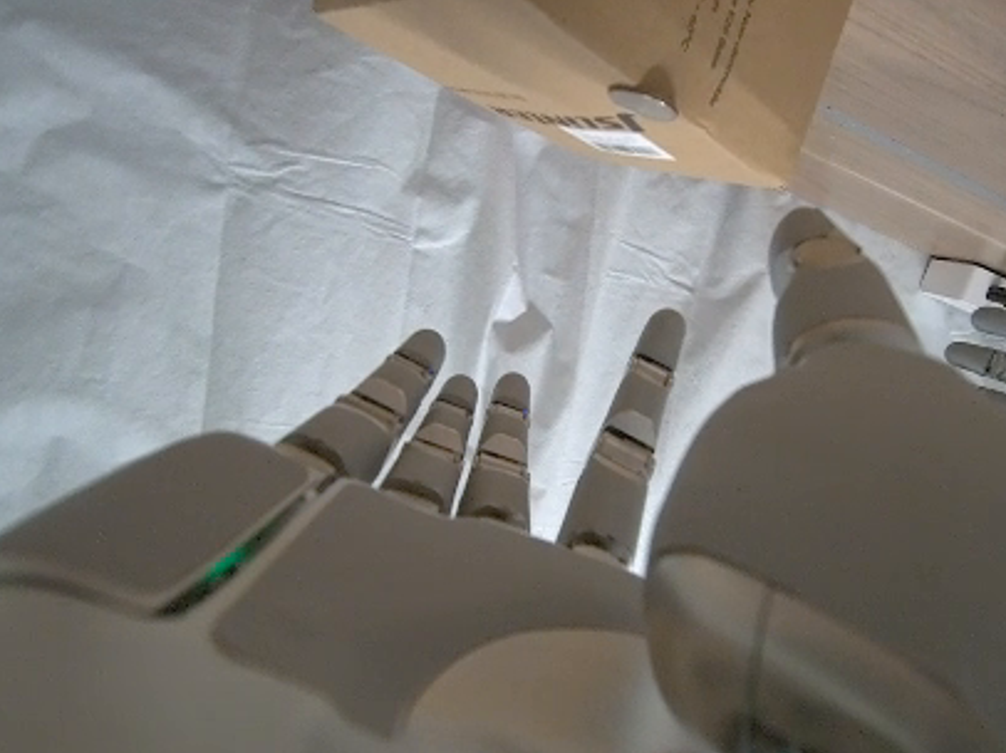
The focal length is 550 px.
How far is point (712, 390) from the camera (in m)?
0.73
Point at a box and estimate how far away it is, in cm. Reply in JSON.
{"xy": [645, 38], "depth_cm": 15.3}
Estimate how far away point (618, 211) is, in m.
0.65
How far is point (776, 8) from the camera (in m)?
0.17
